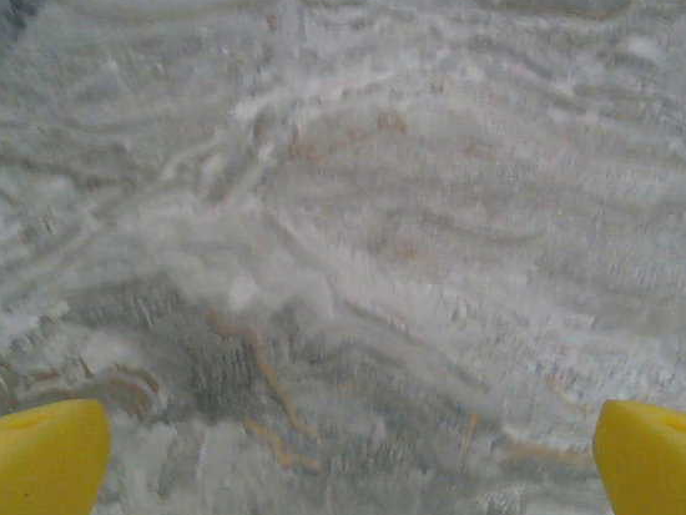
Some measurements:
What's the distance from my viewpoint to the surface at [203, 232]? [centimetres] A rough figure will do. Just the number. 21
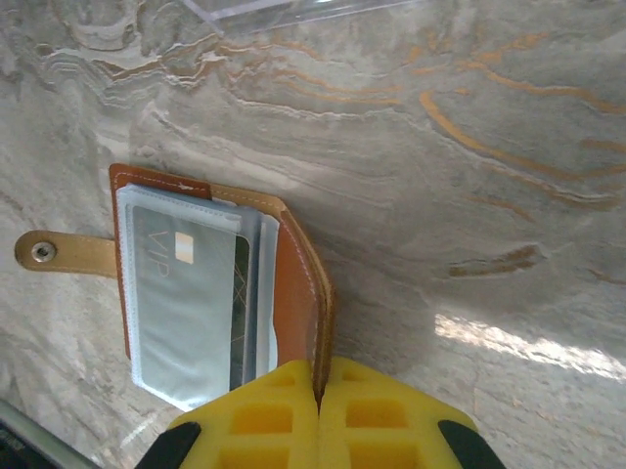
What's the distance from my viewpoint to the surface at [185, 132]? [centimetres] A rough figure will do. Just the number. 15
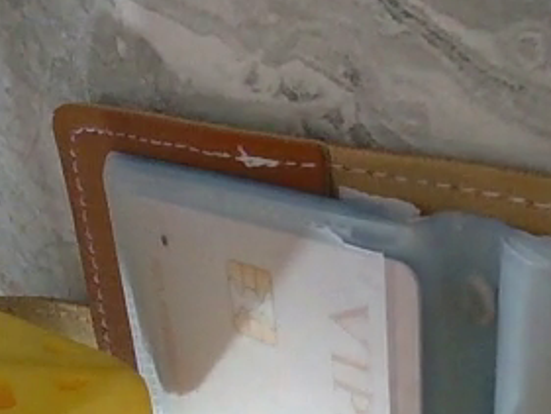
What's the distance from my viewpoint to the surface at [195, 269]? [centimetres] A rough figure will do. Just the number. 11
